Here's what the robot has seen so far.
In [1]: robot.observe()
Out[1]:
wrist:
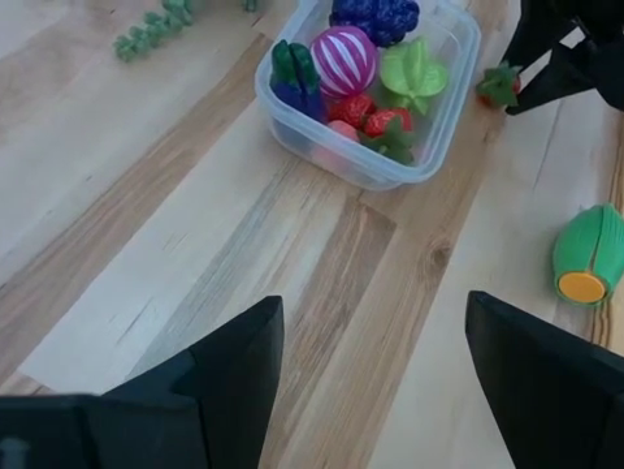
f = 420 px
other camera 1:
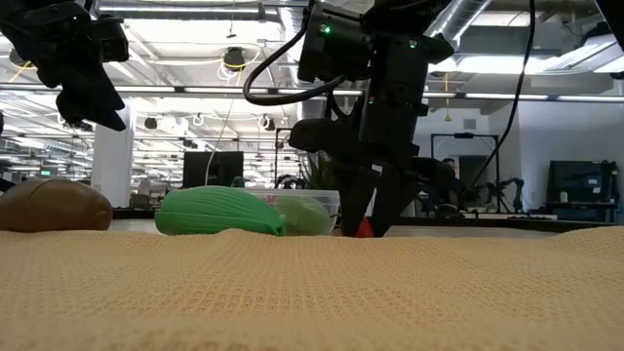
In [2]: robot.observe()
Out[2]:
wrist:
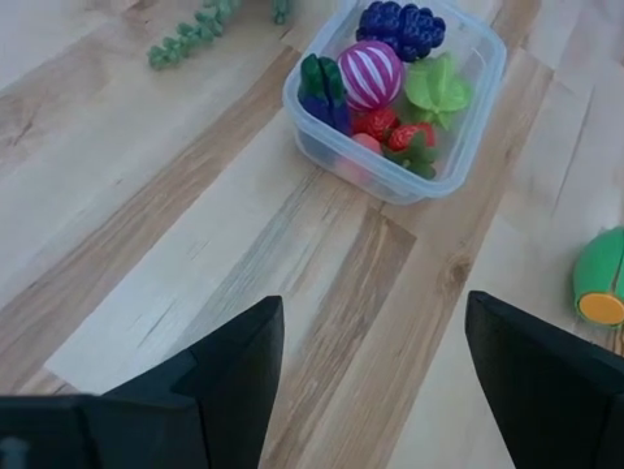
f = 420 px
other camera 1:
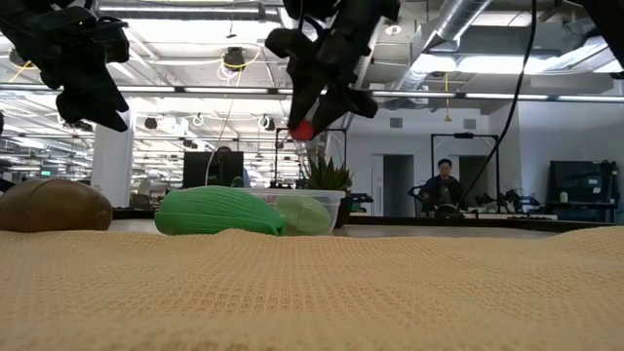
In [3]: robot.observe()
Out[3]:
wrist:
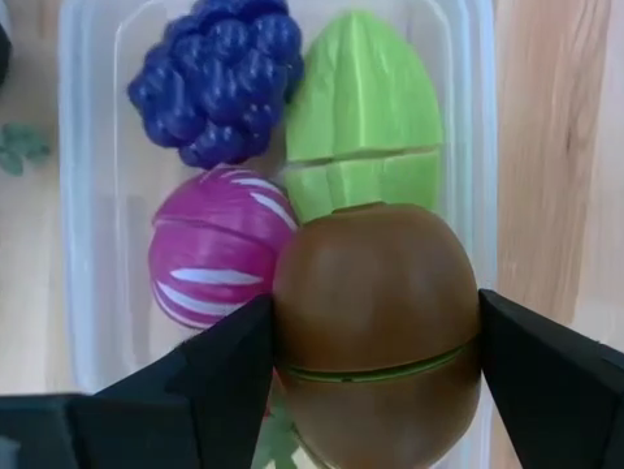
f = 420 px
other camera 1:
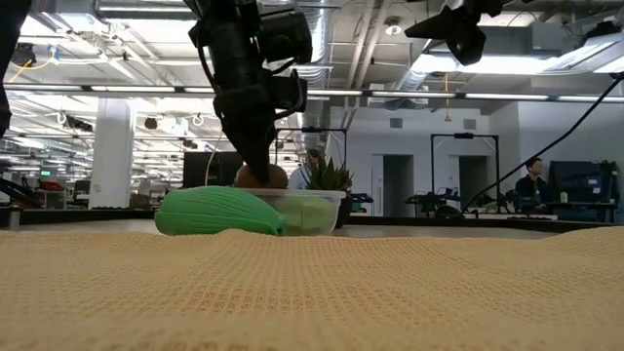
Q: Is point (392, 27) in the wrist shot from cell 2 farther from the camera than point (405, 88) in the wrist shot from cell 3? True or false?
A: true
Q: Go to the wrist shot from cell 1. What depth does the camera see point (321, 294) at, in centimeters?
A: 25.5
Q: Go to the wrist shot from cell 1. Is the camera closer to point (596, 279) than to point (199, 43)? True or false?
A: true
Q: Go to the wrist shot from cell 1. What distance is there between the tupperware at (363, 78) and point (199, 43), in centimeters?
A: 12.3
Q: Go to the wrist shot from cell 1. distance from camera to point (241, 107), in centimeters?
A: 29.5
